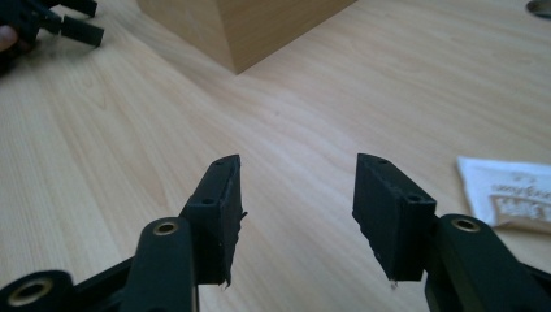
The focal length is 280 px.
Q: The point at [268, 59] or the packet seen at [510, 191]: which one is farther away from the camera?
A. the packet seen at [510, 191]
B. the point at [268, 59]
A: B
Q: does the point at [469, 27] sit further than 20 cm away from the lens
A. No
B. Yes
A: B
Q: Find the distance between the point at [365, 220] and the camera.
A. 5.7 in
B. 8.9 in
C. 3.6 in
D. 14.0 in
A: C
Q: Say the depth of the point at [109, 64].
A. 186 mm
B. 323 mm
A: B
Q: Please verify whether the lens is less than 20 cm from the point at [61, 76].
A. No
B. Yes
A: A
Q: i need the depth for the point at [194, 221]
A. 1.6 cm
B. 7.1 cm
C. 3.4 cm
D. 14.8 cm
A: B
